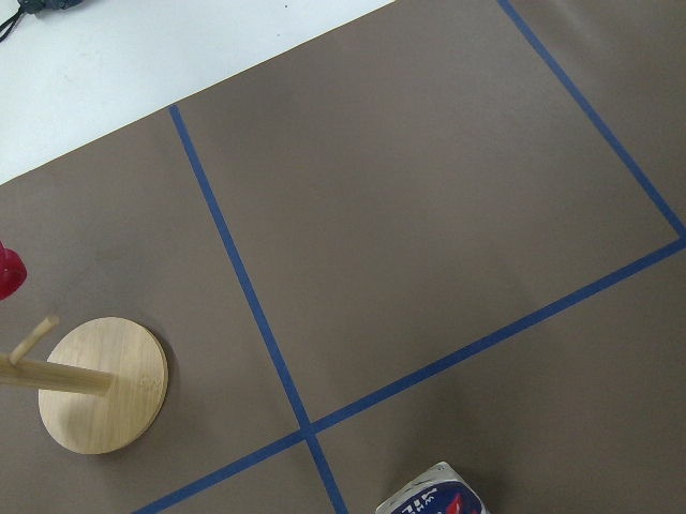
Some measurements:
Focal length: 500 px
Q: Find the distance between point column 515, row 261 and the camera. Roughly is fine.
A: The depth is 48 cm.
Q: Determine whether point column 423, row 181 is located at a distance greater than 32 cm from the camera.
A: Yes
Q: please estimate depth for point column 298, row 85
Roughly is fine.
A: It's 57 cm away.
